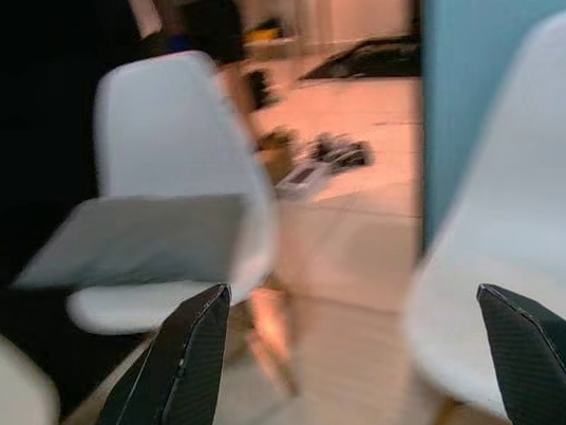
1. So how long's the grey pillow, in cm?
38.2 cm
